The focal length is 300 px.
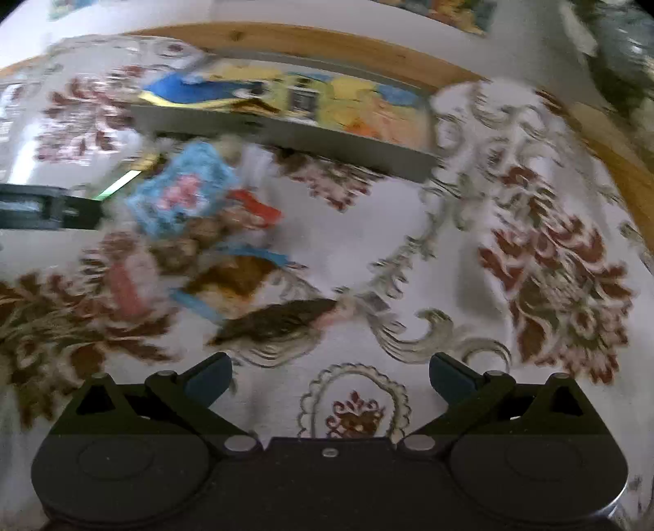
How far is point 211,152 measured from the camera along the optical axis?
0.774 feet

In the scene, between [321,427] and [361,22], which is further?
[361,22]

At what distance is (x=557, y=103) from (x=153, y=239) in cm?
52.2

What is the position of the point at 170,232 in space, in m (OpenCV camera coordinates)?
(-0.132, -0.040, 0.224)

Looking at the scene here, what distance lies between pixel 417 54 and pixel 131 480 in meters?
0.58

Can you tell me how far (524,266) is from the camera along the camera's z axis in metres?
0.20

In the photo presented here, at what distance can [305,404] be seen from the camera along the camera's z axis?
6.09 inches

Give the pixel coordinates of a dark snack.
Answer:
(273, 323)

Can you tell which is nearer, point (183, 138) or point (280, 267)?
point (280, 267)

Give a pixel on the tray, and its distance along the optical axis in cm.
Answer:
(285,130), 26.7 cm

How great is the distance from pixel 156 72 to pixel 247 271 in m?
0.35

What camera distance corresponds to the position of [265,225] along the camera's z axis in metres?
0.23

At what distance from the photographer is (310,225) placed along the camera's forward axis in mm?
262

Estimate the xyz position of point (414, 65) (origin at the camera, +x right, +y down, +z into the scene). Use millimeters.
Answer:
(142, -366, 410)

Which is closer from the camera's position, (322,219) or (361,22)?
(322,219)

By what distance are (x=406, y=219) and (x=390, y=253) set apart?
0.117ft

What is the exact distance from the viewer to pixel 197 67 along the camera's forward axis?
36.0cm

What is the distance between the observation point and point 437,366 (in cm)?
11.8

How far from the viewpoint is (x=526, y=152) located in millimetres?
233
